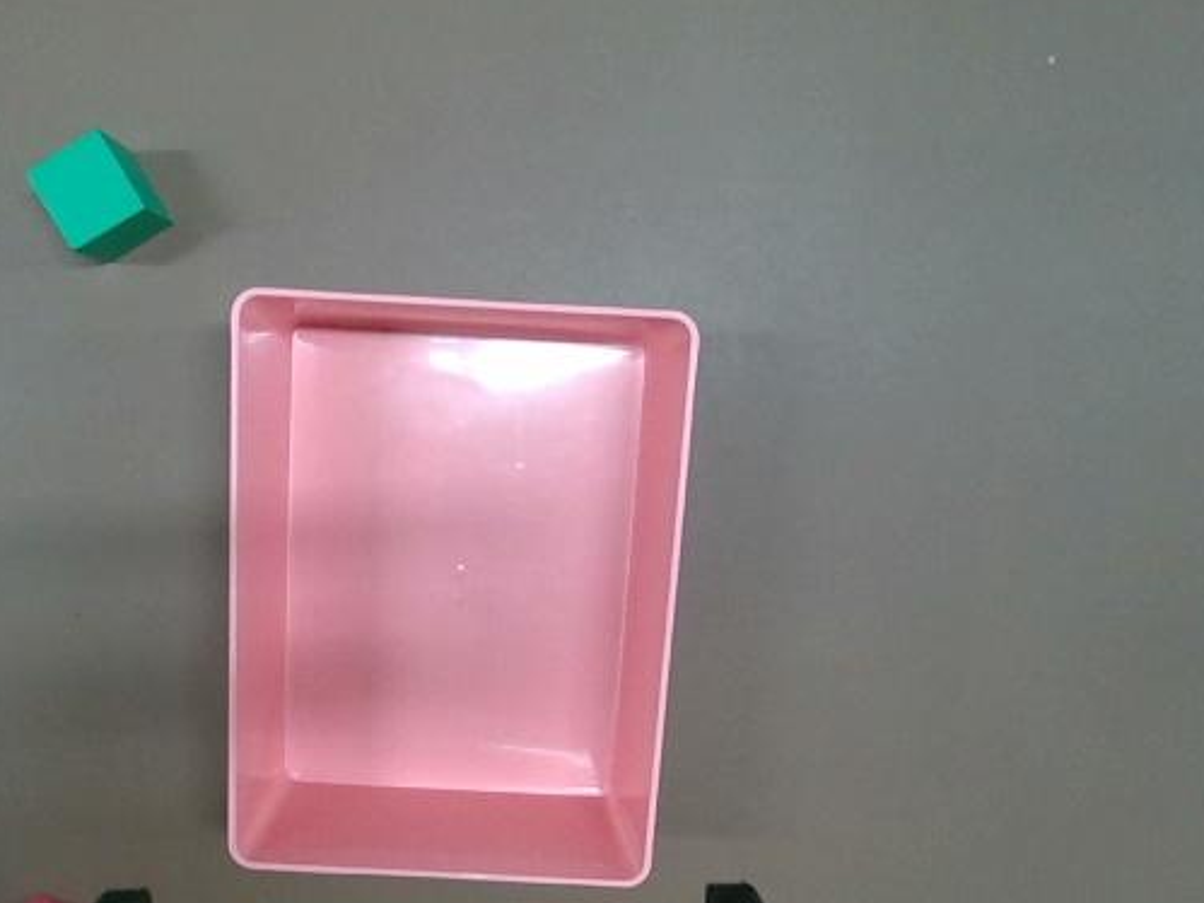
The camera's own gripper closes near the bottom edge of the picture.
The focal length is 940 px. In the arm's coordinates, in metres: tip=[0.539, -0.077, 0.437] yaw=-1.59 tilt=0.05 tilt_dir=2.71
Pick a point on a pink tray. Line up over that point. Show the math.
Pink tray: pixel (457, 472)
Going straight down, the gripper lands at: (484, 538)
Gap right in the picture ≈ -0.017 m
Gap up in the picture ≈ 0.043 m
Picture right, in the arm's axes = (cos(yaw), sin(yaw)) = (cos(-1.59), sin(-1.59)) = (-0.019, -1.000)
Picture up, in the arm's axes = (-sin(yaw), cos(yaw)) = (1.000, -0.019)
Move = gap right * picture right + gap up * picture up = -0.017 * (-0.019, -1.000) + 0.043 * (1.000, -0.019) = (0.043, 0.016) m
Goal = tip + move = (0.539, -0.077) + (0.043, 0.016) = (0.582, -0.061) m
Distance to move = sqrt(0.043^2 + 0.016^2) = 0.046 m
Lined up before the move (within 0.02 m)? 0.046 >= 0.02, so no
